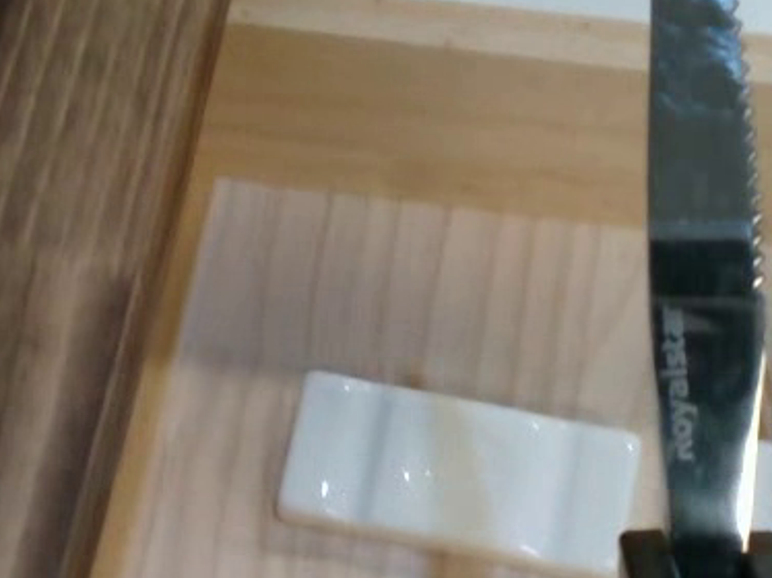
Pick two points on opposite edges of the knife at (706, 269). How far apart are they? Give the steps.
Actual size: about 1.4 cm
Edges: (651, 272), (758, 268)
Size in pixels = sqrt((758 - 651)^2 + (272 - 268)^2) = 107 px
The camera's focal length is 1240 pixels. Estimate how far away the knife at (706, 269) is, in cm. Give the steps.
Distance from the camera = focal length * actual size / size in pixels = 1240 * 1.4 / 107 = 16.2 cm
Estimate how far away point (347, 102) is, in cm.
37.5
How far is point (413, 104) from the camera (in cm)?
37.1
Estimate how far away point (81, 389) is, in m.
0.28
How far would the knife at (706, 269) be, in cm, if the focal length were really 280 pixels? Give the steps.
Distance from the camera = focal length * actual size / size in pixels = 280 * 1.4 / 107 = 3.7 cm
